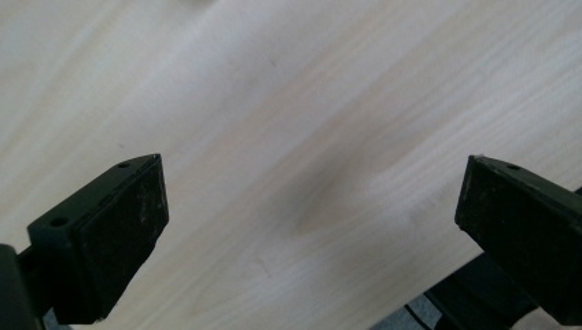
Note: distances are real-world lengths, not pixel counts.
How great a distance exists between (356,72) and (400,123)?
0.114 ft

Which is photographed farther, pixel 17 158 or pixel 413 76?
pixel 17 158

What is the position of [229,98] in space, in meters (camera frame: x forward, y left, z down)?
(0.161, 0.033, -0.036)

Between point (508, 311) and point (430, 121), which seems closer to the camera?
point (430, 121)

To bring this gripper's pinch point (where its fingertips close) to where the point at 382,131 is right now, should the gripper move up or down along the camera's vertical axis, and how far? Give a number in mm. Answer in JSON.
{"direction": "up", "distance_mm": 20}

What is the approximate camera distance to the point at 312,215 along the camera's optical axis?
16.7cm

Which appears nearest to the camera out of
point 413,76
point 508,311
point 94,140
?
point 413,76

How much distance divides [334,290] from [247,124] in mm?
107

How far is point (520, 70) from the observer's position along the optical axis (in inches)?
5.77

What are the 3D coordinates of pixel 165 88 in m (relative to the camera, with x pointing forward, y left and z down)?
(0.163, 0.069, -0.042)

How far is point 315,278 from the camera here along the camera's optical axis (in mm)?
172

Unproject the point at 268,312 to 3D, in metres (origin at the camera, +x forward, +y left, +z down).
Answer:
(0.178, 0.014, 0.088)

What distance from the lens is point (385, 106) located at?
0.155 m

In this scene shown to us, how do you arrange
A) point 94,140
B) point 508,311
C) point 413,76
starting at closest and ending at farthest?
1. point 413,76
2. point 94,140
3. point 508,311

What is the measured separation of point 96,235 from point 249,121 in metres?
0.108

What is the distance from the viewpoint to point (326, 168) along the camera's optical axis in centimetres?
16.2

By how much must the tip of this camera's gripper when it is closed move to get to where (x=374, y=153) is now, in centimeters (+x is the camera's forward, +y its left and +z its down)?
(4.7, -3.4, -0.8)

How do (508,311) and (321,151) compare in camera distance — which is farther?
(508,311)

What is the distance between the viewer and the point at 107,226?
0.066 m

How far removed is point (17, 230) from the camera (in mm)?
184

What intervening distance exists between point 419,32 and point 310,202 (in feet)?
0.339

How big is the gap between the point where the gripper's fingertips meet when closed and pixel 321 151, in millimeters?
50

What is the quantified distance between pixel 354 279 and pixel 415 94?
10.7 centimetres

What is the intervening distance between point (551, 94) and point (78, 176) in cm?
26.0

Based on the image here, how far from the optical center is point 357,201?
163 mm

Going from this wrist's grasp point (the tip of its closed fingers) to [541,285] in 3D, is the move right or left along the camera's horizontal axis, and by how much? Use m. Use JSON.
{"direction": "right", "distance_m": 0.046}

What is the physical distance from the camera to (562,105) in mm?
147
